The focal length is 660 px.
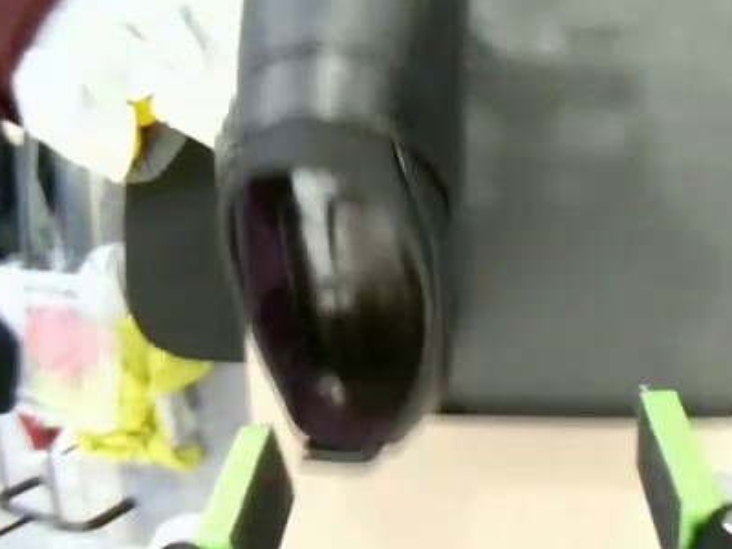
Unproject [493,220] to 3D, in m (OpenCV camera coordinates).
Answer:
(0.052, -0.022, 0.272)

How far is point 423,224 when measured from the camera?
0.185 meters

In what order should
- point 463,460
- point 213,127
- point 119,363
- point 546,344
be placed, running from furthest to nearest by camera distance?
point 119,363 → point 213,127 → point 463,460 → point 546,344

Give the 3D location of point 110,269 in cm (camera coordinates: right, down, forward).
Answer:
(-55.1, -0.5, 136.6)

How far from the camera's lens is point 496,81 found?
0.251 meters

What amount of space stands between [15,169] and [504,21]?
4.865 ft

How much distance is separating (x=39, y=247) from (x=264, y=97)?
1435 millimetres

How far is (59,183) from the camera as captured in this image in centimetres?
139.4

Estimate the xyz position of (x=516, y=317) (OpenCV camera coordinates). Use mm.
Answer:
(65, 19, 283)

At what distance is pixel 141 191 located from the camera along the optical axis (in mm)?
1021

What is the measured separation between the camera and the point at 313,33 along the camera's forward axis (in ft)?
0.613

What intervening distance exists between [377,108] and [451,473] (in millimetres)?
257

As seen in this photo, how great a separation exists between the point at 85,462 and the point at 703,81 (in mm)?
1672

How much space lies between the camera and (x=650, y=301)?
10.35 inches

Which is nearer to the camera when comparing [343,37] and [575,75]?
[343,37]

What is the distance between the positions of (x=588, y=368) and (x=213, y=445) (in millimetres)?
1318

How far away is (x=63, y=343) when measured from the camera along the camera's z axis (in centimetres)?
140.5

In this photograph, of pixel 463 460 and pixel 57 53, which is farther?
pixel 57 53

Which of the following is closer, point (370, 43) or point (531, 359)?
point (370, 43)

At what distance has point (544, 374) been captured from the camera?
288 mm

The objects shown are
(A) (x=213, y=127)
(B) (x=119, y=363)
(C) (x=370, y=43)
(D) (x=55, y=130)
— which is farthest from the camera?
(B) (x=119, y=363)

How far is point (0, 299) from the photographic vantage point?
1467mm

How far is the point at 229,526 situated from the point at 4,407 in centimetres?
140.8
